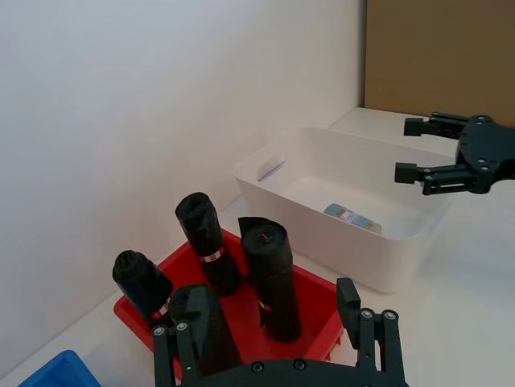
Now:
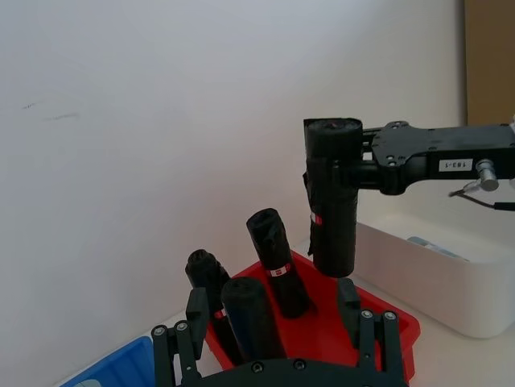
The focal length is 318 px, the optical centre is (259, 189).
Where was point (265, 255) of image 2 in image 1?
[197, 243]
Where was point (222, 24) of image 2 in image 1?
out of view
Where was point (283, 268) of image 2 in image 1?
[217, 253]
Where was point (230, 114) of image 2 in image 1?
[137, 78]
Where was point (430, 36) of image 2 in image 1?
out of view
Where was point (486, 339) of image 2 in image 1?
[391, 291]
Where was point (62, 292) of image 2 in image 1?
out of view
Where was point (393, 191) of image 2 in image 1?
moved
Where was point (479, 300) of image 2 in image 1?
[393, 265]
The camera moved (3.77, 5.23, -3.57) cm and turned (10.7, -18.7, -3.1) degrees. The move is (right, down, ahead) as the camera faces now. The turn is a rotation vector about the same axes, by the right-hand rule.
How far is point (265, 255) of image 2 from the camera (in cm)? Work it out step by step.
In image 1: (197, 243)
Lens distortion: small
With the camera's turn undone = (197, 243) rotated by (-10.7, 18.7, 3.1) degrees = (297, 306)
Parallax in y = 306 - 255 = 51 px
Pixels from centre = 306 - 189 = 117 px
Depth = (focal length · move down - pixels from centre · move ahead) / parallax = (318 · 5.23 - 117 · (-3.57)) / 51 = (1663.14 - (-417.69)) / 51 = 2080.83 / 51 = 40.8 cm
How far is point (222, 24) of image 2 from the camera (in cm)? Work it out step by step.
In image 1: out of view, so can't triangulate
Estimated depth ≈ 49.6 cm
